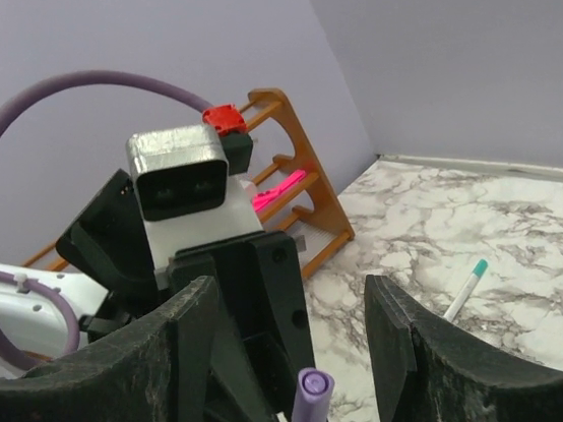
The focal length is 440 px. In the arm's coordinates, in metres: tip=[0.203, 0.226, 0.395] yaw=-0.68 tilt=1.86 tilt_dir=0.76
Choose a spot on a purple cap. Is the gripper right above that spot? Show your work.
Purple cap: at (310, 398)
Going straight down, the gripper lands: below the picture
Offset right in the picture ~ -0.004 m
Offset up in the picture ~ -0.027 m, after correcting for the viewing angle (in raw pixels, the point is above the landing spot)
Picture right, in the arm's axes = (cos(yaw), sin(yaw)) = (cos(-0.68), sin(-0.68)) = (0.778, -0.629)
Picture up, in the arm's axes = (-sin(yaw), cos(yaw)) = (0.629, 0.778)
Move = offset right * picture right + offset up * picture up = -0.004 * (0.778, -0.629) + (-0.027) * (0.629, 0.778) = (-0.020, -0.018) m
New position = tip + move = (0.203, 0.226) + (-0.020, -0.018) = (0.183, 0.208) m
Length of the move = sqrt((-0.020)**2 + (-0.018)**2) = 0.027 m
Lined up (within 0.02 m)? 0.027 >= 0.02, so no
